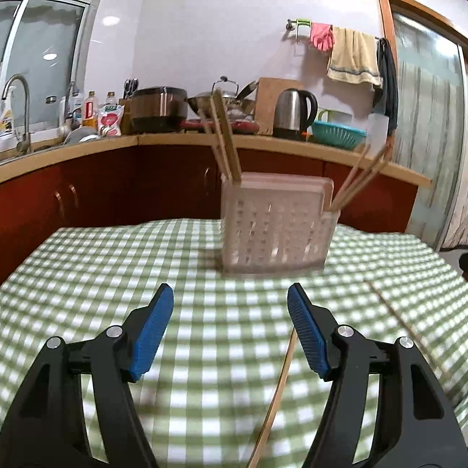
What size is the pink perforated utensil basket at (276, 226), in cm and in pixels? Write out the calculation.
Physical span ≈ 15.1 cm
Opposite edges: (280, 174), (280, 271)
Span in pixels = 271 − 174 = 97 px
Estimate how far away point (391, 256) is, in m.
0.417
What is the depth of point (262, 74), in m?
1.028
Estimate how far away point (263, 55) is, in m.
0.973
